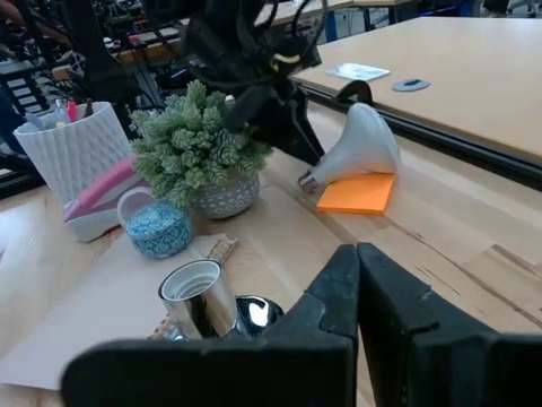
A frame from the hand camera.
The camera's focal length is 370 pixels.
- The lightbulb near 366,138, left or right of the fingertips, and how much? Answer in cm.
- 3.4 centimeters right.
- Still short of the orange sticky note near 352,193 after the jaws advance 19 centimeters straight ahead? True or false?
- True.
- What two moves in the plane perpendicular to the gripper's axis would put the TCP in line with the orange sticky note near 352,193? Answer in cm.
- 2.0 centimeters right / 8.6 centimeters down.
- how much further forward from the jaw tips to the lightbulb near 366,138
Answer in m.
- Roughly 0.310 meters.
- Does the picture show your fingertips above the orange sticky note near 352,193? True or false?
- False.
